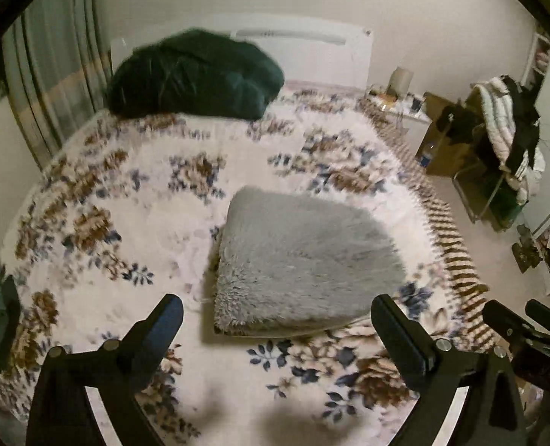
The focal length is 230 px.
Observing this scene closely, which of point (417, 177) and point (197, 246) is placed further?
point (417, 177)

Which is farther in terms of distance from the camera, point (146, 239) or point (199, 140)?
point (199, 140)

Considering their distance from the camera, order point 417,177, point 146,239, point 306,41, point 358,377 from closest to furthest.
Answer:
point 358,377, point 146,239, point 417,177, point 306,41

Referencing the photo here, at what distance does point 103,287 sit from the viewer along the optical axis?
42.2cm

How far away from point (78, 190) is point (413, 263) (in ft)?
3.600

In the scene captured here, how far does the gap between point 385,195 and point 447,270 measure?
1.005ft

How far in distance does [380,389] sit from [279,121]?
3.347ft

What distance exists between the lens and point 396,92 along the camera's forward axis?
4.192 feet

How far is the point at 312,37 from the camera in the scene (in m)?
1.068

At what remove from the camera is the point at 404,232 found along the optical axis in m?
0.564

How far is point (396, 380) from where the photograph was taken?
0.336 metres

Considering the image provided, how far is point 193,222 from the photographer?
0.571 metres

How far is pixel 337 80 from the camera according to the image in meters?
1.259

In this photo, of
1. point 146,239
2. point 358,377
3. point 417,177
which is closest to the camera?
point 358,377

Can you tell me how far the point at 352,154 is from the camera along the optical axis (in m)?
0.814

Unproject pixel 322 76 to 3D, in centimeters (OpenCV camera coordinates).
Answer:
(30.5, -94.1, 124.7)

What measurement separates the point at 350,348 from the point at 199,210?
0.494 m

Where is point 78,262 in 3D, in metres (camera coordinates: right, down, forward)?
(-0.532, 0.105, 0.449)

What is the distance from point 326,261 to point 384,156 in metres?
0.640

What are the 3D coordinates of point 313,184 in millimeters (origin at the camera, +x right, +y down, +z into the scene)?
(117, -117, 685)

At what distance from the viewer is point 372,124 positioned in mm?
1038

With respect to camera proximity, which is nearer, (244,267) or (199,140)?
(244,267)

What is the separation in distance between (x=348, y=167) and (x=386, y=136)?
1.380ft
